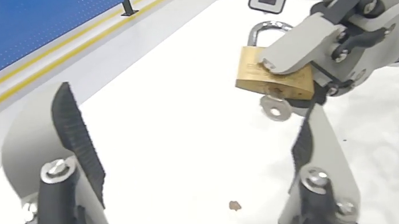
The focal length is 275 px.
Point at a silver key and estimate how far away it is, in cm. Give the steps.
Position in the image: (277, 107)
Edges: (260, 105), (291, 114)
Span in the image = √((291 − 260)² + (114 − 105)²) = 32 px
Actual span ≈ 1.9 cm
Distance from the camera = focal length × actual span / span in the image = 275 × 1.9 / 32 = 16.3 cm
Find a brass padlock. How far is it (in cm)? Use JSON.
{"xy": [274, 76], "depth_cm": 15.9}
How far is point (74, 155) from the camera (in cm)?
9.0
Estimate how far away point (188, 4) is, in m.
2.584
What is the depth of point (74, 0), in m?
2.167
